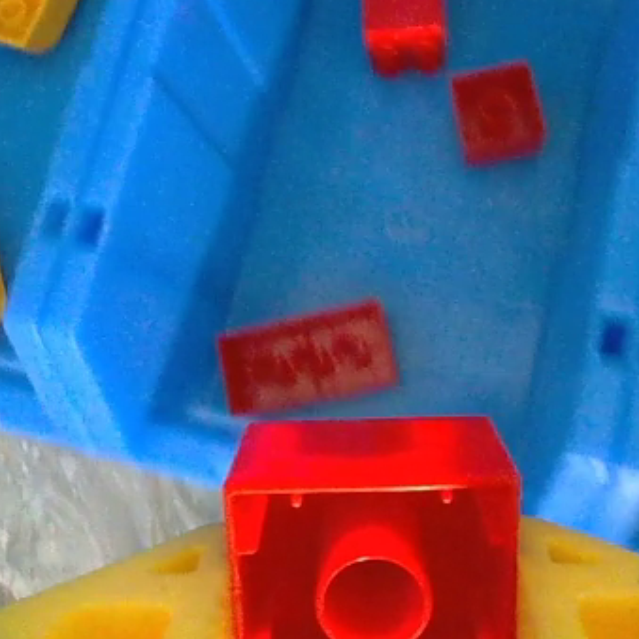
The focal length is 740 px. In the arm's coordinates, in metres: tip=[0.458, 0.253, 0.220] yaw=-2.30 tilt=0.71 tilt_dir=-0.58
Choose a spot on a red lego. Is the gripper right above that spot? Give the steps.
Red lego: at (370, 573)
Going straight down, the gripper lands at: (372, 560)
Offset right in the image ≈ 0.003 m
Offset up in the image ≈ 0.001 m
Image right, in the arm's axes = (cos(yaw), sin(yaw)) = (cos(-2.30), sin(-2.30)) = (-0.666, -0.746)
Image up, in the arm's axes = (-sin(yaw), cos(yaw)) = (0.746, -0.666)
Move = offset right × image right + offset up × image up = 0.003 × (-0.666, -0.746) + 0.001 × (0.746, -0.666) = (-0.001, -0.003) m
Goal = tip + move = (0.458, 0.253) + (-0.001, -0.003) = (0.457, 0.250) m
Length of the move = √((-0.001)² + (-0.003)²) = 0.003 m
Lined up (within 0.02 m)? 0.003 < 0.02, so yes
